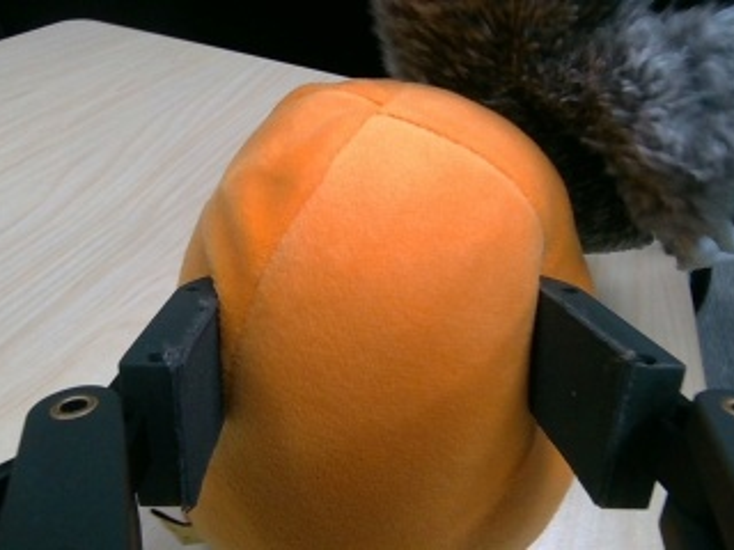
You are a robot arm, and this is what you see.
Distance of the spot at pixel [446, 51] relative to the orange plush near [384, 310] (mm)? Digits only. 72
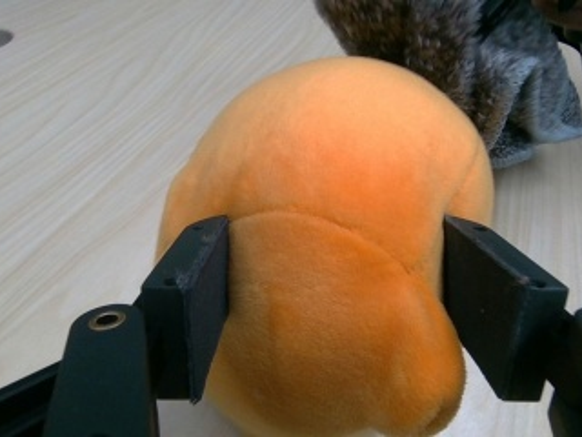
Distance of the spot at pixel [457, 312] relative to the spot at pixel [499, 365] (mm)? Digits only. 17
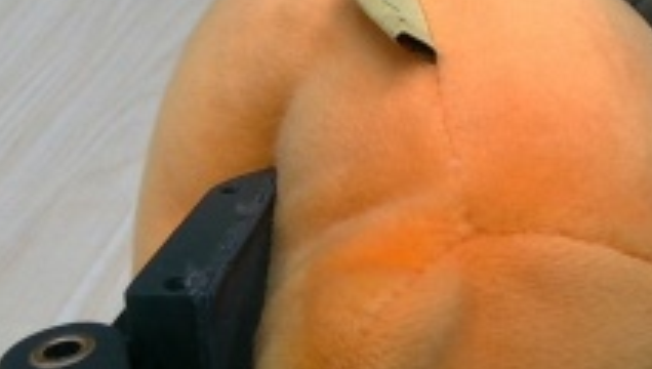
Distance of the spot at pixel [567, 13] relative to the round orange plush toy near [465, 232] (mm)? Digits only. 32
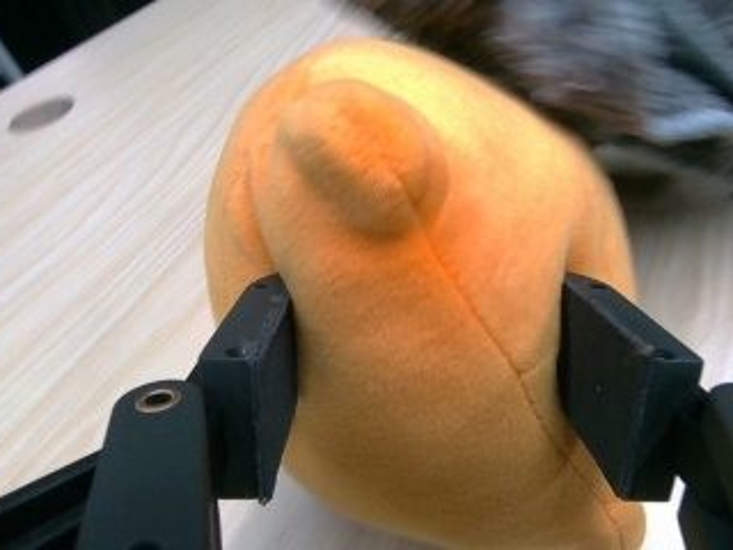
Distance of the soft orange toy near [434, 333] relative to the spot at pixel [122, 335] (mm)? Digits only. 181
